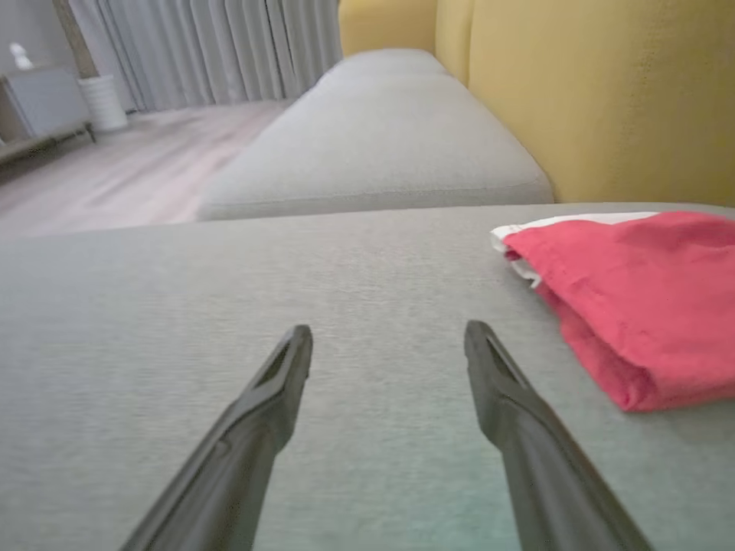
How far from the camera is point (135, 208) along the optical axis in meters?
1.583

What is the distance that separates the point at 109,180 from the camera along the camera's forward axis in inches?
77.52

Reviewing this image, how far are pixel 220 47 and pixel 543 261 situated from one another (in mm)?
3930

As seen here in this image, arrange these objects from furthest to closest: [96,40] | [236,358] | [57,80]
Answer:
[96,40]
[57,80]
[236,358]

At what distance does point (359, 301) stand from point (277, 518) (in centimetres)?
13.6

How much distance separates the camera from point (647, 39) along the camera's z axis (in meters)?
0.406

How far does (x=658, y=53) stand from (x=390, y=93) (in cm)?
72.5

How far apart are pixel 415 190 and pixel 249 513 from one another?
51.7 centimetres

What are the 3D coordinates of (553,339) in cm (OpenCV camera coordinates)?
(10.6, 3.6, 20.9)

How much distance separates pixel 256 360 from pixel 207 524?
6.41 inches

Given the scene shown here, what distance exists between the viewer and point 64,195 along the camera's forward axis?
182.8 cm

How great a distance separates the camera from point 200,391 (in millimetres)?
200

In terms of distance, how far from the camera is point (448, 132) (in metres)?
0.689

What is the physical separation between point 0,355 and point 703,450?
401 mm

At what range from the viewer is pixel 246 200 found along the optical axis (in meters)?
0.575

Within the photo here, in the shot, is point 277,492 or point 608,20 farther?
point 608,20

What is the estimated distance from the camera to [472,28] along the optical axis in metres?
1.326

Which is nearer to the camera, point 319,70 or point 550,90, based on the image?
point 550,90

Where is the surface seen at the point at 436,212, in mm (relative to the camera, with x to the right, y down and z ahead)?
(70, -64, 390)

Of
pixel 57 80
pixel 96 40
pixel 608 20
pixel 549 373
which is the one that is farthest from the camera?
pixel 96 40

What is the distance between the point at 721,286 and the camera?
0.184 metres

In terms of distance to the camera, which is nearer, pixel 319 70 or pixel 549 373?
pixel 549 373

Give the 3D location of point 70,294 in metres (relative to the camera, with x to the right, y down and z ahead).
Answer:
(-0.233, 0.015, 0.300)
